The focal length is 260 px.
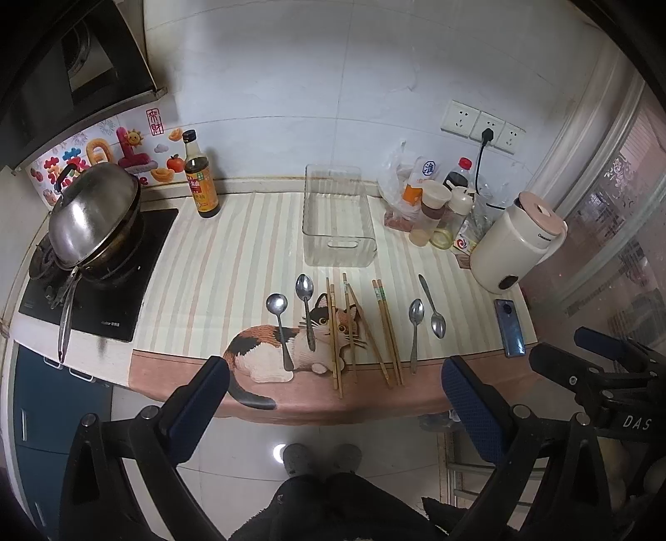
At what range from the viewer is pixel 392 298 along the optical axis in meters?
0.546

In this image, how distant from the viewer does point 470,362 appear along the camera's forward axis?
0.482 m

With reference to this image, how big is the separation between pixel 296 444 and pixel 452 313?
90.5 centimetres

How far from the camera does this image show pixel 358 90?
0.452 metres

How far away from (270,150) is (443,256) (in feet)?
1.724

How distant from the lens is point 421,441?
1045 millimetres

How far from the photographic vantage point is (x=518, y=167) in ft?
1.941

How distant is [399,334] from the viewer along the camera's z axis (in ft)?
1.648

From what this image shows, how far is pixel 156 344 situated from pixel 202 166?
15.95 inches

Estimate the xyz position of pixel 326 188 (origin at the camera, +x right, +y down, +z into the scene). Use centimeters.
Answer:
(-2.3, -26.3, 68.5)

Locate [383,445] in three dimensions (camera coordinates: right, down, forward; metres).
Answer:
(0.234, 0.775, 1.026)

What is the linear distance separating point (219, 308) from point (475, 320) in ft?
1.882

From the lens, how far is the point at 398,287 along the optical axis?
22.07 inches

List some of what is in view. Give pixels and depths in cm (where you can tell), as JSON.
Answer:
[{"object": "lidded wok", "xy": [94, 212]}, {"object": "white kettle", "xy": [516, 246], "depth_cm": 45.4}, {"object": "chopsticks", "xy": [333, 333], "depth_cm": 48.7}, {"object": "soy sauce bottle", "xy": [200, 179], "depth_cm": 50.7}, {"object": "empty clear plastic bin", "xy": [338, 225]}, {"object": "striped cat-print mat", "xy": [233, 266], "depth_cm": 54.2}]

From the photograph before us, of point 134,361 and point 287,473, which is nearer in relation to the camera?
point 134,361

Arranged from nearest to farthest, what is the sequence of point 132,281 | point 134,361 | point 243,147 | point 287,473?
point 134,361 < point 132,281 < point 243,147 < point 287,473

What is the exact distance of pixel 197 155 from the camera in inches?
18.83

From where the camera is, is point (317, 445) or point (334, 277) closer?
point (334, 277)
